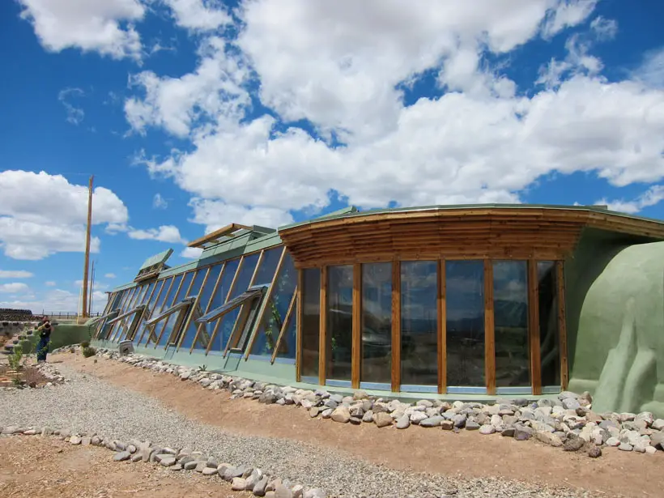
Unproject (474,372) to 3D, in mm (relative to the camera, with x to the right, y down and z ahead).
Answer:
(2788, 2401, 10062)

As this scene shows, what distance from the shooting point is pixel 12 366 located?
61.6ft

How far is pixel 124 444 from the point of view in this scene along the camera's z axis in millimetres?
8594

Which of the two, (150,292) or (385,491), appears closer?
(385,491)

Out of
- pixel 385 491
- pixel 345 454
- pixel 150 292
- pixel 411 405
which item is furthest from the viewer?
pixel 150 292

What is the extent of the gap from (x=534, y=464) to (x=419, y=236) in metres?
4.66

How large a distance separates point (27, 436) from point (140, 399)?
4.26 meters

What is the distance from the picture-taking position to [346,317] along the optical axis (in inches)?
448

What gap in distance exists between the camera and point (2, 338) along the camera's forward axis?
39062 millimetres

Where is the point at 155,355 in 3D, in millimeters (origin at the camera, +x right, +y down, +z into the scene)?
(-7304, 4433, 21391)

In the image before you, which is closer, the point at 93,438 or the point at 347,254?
the point at 93,438

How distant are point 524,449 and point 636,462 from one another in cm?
147

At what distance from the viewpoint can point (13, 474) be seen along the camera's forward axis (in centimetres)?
735

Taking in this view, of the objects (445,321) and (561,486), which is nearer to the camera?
(561,486)

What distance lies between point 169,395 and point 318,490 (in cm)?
875

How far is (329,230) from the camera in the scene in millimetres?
11328

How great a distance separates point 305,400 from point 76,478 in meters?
4.50

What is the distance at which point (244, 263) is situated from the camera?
1723 cm

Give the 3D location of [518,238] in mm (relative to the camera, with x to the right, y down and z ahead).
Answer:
(3695, -208, 10211)

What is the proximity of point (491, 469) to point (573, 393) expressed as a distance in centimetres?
370

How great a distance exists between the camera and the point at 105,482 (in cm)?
697

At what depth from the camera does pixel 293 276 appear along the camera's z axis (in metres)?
13.9

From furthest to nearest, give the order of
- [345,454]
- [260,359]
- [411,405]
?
1. [260,359]
2. [411,405]
3. [345,454]
